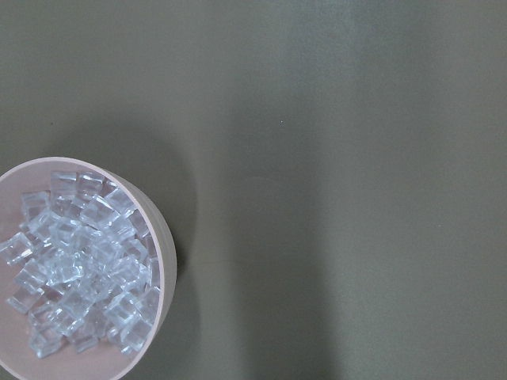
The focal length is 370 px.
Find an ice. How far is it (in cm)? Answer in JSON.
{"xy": [17, 249], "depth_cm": 35.7}
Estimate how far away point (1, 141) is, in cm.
43.3
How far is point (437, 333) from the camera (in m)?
0.33
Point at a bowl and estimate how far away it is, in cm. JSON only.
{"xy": [103, 362], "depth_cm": 34.1}
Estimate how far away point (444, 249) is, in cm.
33.1
